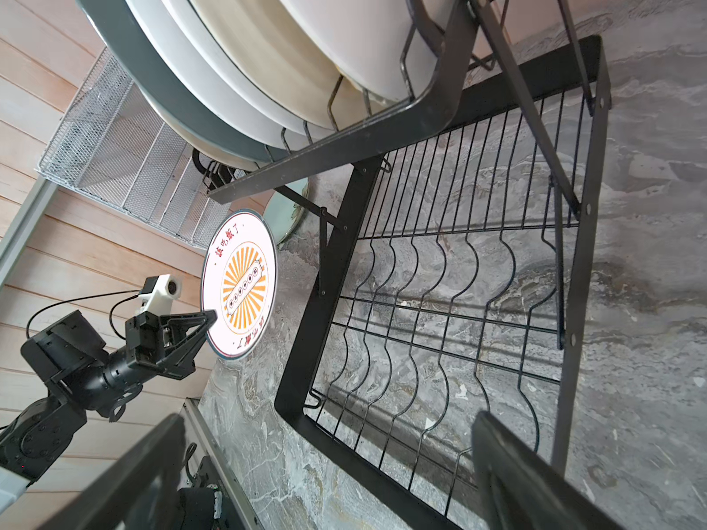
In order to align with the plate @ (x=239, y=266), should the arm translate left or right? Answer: left
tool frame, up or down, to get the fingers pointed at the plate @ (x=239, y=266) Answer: down
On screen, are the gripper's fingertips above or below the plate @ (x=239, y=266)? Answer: below
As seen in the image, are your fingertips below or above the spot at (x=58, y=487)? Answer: above
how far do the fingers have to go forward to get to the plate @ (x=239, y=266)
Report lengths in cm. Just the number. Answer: 28.2
